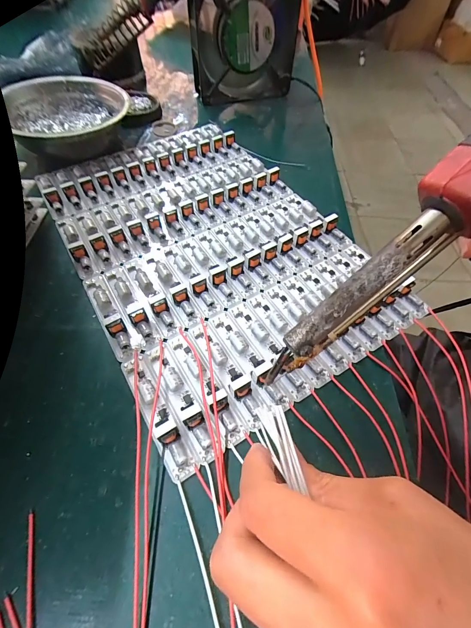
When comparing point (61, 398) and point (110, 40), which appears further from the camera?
point (110, 40)

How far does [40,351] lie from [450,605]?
0.704ft

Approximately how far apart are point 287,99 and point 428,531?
1.572ft

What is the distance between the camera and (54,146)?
284 millimetres

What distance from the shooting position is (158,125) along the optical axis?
0.36 m

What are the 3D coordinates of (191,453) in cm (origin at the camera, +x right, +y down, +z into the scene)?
(-2.3, 7.2, 15.3)

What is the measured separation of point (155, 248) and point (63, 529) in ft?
0.59

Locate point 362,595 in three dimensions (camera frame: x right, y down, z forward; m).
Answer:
(0.032, 0.071, 0.075)

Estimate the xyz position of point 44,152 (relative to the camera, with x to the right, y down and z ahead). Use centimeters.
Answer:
(-18.7, -15.8, 29.0)

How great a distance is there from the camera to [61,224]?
24.8cm

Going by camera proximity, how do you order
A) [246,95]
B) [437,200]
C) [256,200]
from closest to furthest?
1. [437,200]
2. [256,200]
3. [246,95]

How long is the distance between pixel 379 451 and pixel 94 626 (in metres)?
0.15

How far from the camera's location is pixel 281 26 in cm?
41.3

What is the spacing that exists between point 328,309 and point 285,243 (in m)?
0.10

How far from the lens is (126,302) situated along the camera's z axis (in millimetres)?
206

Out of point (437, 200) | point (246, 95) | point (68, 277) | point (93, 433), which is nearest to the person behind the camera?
point (437, 200)

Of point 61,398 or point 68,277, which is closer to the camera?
point 61,398

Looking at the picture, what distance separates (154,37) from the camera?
60.9 centimetres

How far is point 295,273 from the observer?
8.70 inches

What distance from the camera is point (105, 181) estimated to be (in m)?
0.27

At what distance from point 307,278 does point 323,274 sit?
1.3 centimetres

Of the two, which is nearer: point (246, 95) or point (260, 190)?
point (260, 190)

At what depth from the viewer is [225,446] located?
0.15 meters
